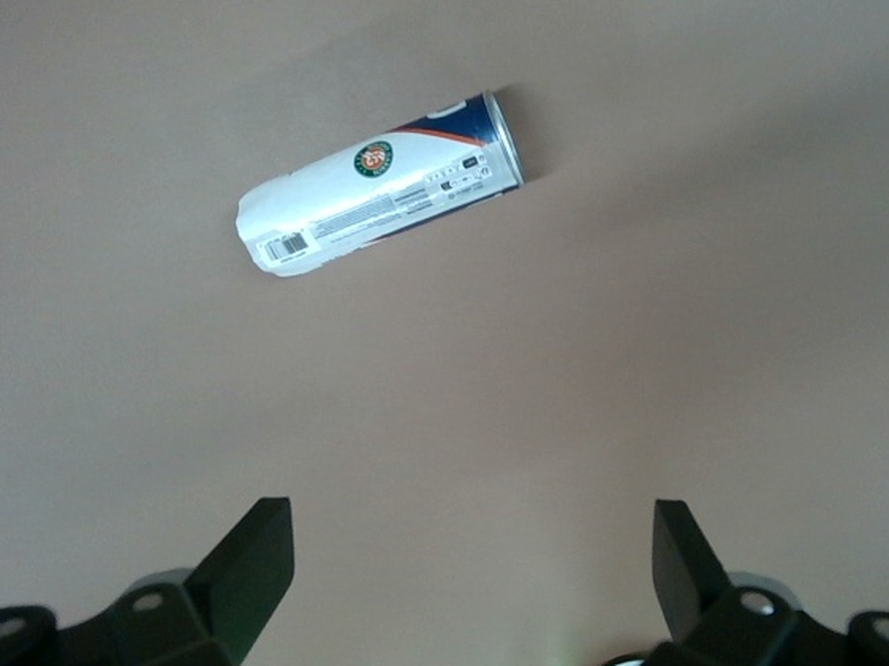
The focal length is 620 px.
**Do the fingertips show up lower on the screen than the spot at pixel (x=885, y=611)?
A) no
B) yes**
A

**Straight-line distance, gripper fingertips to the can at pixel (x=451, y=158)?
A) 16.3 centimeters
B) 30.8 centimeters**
B

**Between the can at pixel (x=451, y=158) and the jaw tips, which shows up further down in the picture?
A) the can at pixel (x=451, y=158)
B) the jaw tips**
B

